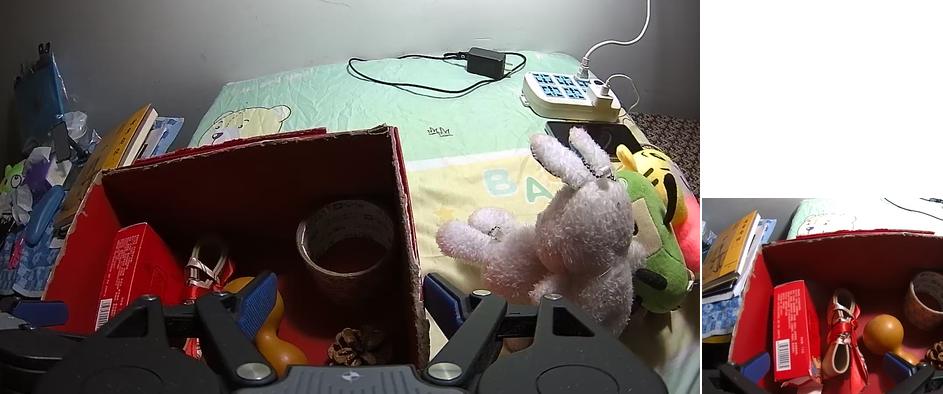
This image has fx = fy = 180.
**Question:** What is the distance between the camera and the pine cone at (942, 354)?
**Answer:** 0.188 metres

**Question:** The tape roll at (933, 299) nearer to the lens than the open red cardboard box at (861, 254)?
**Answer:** no

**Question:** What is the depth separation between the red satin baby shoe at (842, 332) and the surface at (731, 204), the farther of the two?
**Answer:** 0.318 metres

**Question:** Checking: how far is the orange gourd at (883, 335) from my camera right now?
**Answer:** 0.205 metres

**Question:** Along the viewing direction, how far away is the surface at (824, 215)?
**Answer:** 0.470 metres

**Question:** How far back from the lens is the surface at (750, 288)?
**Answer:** 0.193 metres

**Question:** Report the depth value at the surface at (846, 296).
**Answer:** 0.272 metres

